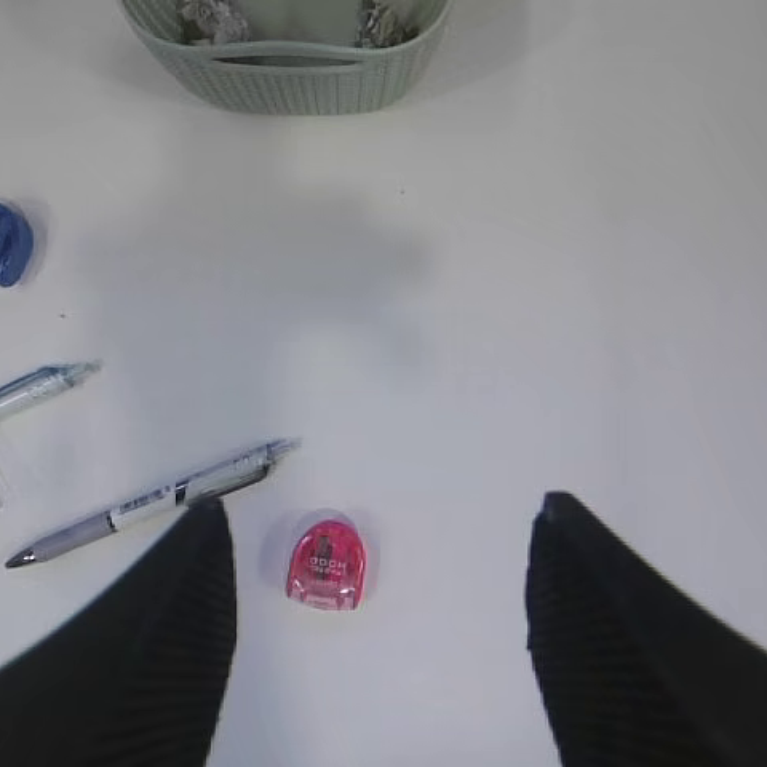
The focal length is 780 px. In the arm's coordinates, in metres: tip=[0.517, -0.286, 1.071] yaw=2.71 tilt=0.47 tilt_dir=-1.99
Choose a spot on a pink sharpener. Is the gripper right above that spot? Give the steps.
Pink sharpener: pixel (328, 561)
Where the gripper would land: (368, 423)
Gap right in the image ≈ -0.020 m
Gap up in the image ≈ -0.065 m
Image right, in the arm's axes = (cos(yaw), sin(yaw)) = (cos(2.71), sin(2.71)) = (-0.908, 0.418)
Image up, in the arm's axes = (-sin(yaw), cos(yaw)) = (-0.418, -0.908)
Move = gap right × image right + gap up × image up = -0.020 × (-0.908, 0.418) + (-0.065) × (-0.418, -0.908) = (0.045, 0.051) m
New position = tip + move = (0.517, -0.286) + (0.045, 0.051) = (0.562, -0.235) m
Distance to move = √(0.045² + 0.051²) = 0.068 m
Lined up (within 0.02 m)? 0.068 ≥ 0.02, so no
